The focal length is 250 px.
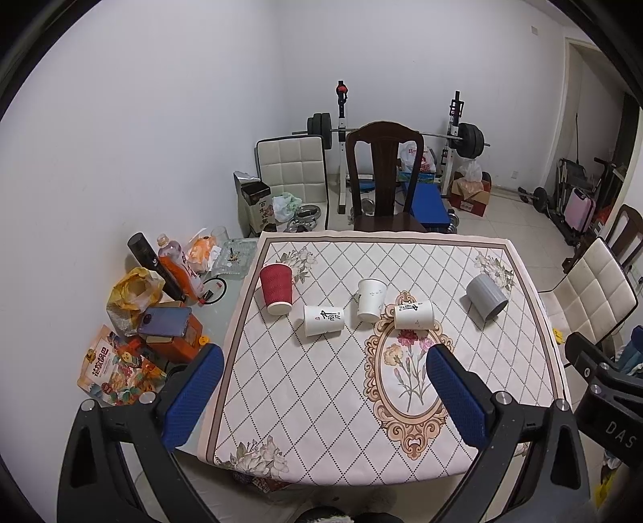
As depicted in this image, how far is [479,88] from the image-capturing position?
146.6cm

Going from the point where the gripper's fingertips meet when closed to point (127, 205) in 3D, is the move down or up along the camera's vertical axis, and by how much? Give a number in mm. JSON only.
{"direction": "up", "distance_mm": 216}

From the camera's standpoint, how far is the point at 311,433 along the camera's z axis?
420 mm

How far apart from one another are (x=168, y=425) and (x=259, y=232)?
1265 mm

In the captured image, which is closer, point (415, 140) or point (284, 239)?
point (284, 239)

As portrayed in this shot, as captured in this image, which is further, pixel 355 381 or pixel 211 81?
pixel 211 81

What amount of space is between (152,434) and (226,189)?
1.157m

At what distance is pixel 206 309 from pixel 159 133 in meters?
0.575

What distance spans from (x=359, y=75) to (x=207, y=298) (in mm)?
2105

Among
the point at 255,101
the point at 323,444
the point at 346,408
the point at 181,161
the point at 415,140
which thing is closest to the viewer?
the point at 323,444

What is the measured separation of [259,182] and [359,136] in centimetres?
56.2

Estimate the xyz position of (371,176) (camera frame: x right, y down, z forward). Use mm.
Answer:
(480, -963, 2316)

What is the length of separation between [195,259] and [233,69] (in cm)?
99.8

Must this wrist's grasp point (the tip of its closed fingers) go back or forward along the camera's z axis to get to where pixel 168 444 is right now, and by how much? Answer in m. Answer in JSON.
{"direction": "back", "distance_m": 0.073}

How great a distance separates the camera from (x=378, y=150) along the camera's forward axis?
1151mm

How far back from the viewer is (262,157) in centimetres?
133.3

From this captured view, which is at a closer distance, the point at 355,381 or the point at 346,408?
the point at 346,408

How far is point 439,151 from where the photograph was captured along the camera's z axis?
206.5 cm

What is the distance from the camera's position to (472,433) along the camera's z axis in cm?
6.5

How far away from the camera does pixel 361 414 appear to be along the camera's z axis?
437 millimetres

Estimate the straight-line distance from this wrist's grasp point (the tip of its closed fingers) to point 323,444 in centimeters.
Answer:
40.6

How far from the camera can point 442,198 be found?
209.6 centimetres

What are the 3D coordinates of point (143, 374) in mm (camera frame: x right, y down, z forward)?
(-426, 240, 433)

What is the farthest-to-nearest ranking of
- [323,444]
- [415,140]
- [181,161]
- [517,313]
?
[415,140], [181,161], [517,313], [323,444]

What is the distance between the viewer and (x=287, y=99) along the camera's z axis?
1808 millimetres

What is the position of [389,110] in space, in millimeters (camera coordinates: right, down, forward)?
(597, -1466, 1832)

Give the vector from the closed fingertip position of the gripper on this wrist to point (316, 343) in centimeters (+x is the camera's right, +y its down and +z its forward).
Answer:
(-1.5, 12.9, 42.5)
